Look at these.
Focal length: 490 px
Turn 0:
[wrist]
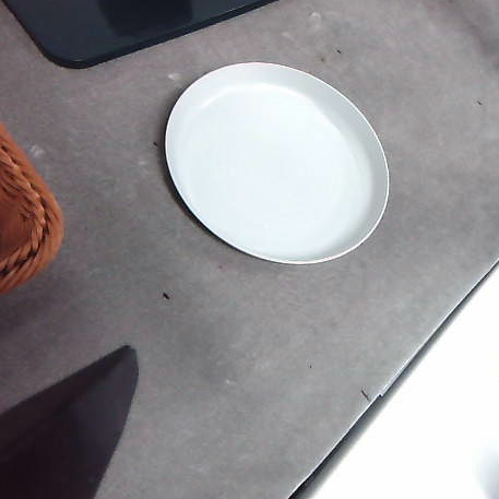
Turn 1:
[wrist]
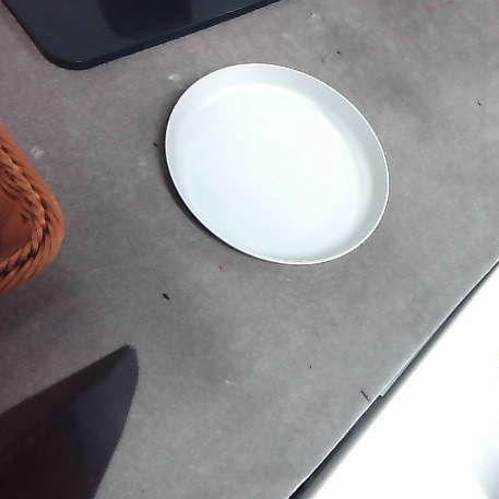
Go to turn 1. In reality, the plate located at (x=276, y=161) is 7.5 inches wide.
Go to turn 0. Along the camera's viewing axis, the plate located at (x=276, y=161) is 16.4 inches out.
